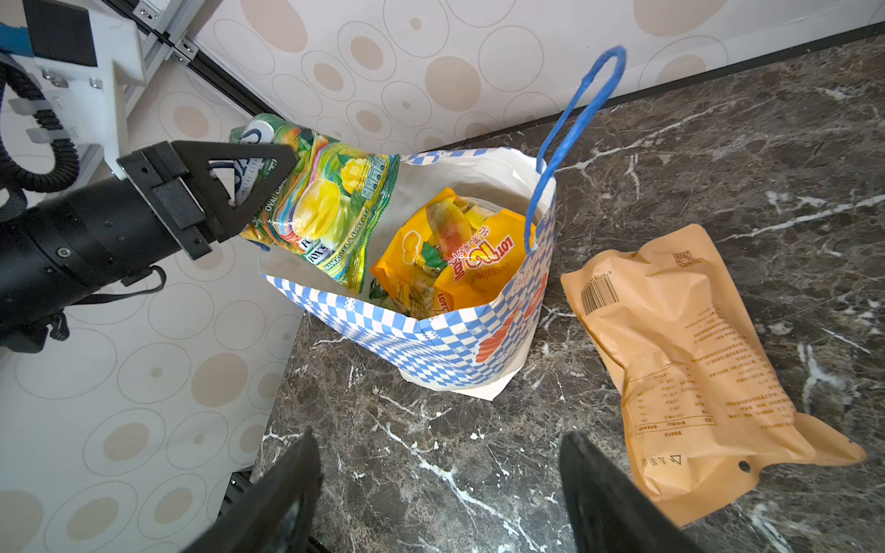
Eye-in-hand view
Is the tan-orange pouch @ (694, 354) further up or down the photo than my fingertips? up
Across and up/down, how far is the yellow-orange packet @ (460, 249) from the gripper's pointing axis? 2.1 centimeters right, then 3.1 centimeters down
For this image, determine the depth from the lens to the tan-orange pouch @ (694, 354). 29.7 centimeters
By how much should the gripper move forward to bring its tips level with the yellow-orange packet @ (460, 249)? 22.0 centimeters
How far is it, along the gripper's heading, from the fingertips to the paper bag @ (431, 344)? 14.1 centimeters
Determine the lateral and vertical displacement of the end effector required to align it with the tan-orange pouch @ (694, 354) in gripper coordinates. 24.4 centimeters right, then 11.1 centimeters down
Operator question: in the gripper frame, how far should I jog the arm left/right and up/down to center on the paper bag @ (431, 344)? 0.6 centimeters left, then 7.6 centimeters down
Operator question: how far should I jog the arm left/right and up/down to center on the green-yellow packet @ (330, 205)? 9.4 centimeters left, then 1.5 centimeters up
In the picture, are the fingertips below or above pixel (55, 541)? above
